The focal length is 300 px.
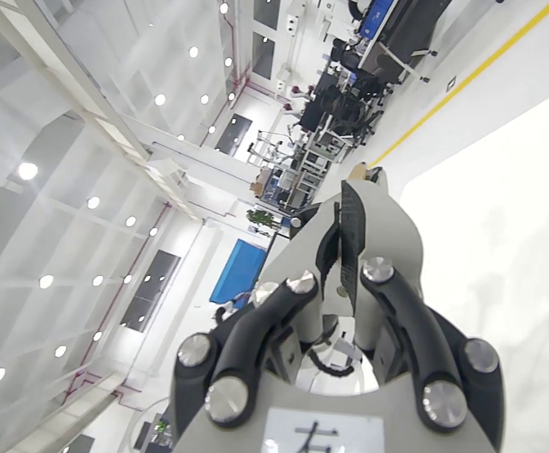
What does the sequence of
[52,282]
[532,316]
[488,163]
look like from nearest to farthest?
[532,316], [488,163], [52,282]

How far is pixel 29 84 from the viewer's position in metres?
3.64

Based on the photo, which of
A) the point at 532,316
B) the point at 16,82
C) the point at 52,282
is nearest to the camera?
the point at 532,316

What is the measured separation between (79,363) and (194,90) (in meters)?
6.67

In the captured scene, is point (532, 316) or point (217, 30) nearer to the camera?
point (532, 316)

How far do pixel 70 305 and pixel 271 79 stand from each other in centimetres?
673.1

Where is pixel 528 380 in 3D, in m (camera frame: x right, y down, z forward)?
(0.255, 0.159, 0.264)

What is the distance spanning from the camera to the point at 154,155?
577.4 cm

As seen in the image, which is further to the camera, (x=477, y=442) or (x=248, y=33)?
(x=248, y=33)

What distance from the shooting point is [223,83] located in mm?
7684

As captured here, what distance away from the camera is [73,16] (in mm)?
3491

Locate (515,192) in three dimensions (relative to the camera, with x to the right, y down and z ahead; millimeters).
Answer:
(327, -45, 347)

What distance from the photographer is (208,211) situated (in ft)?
26.05

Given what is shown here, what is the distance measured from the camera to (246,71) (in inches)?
304.61

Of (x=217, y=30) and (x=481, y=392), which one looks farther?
(x=217, y=30)

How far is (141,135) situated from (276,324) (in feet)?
20.27

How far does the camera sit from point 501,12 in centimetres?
196.5

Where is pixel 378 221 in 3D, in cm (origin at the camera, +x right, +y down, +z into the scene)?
(4.1, -0.2, 11.2)

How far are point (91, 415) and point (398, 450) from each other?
870.1 cm

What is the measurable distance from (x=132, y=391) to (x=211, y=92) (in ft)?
23.67

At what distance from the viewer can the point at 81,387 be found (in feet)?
23.37

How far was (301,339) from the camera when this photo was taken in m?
0.10

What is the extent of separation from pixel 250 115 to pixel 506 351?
8043 millimetres
